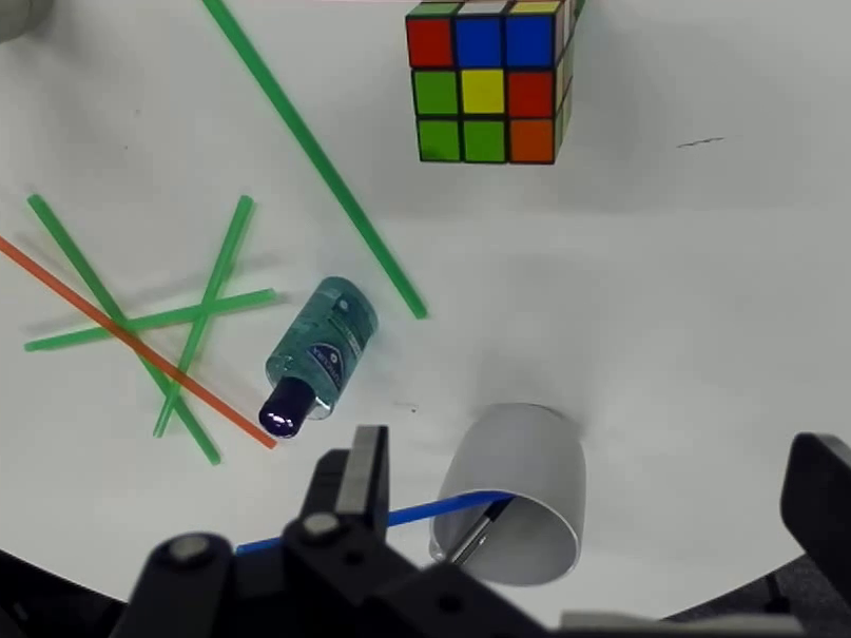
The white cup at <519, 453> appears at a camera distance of 44.5cm.
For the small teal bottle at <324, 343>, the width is 4.8cm.
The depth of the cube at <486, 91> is 26.2cm.
